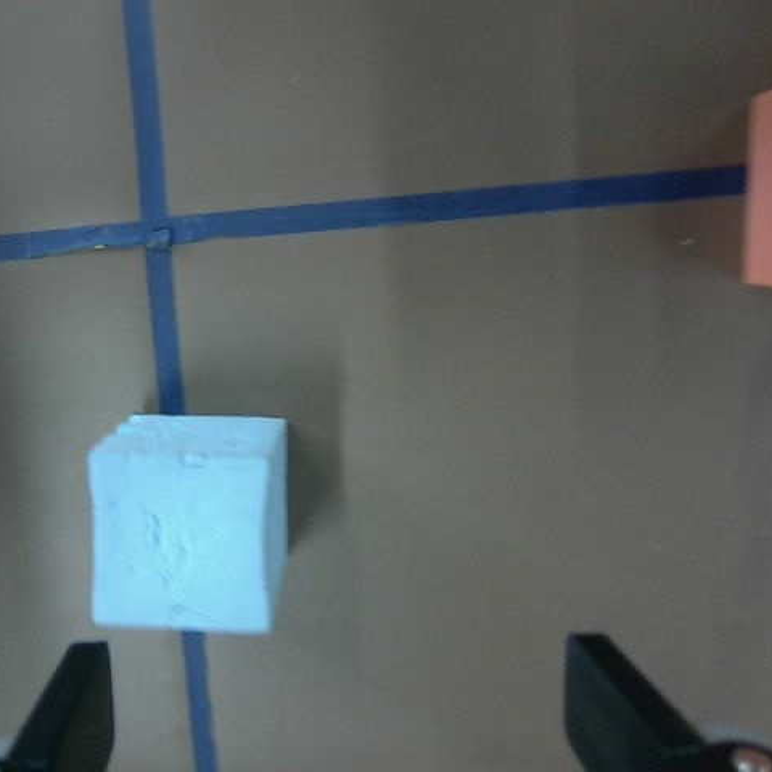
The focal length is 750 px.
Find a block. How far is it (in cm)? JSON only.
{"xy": [187, 489], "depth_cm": 23.4}
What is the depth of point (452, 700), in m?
0.302
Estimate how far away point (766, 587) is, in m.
0.281
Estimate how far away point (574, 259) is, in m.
0.264
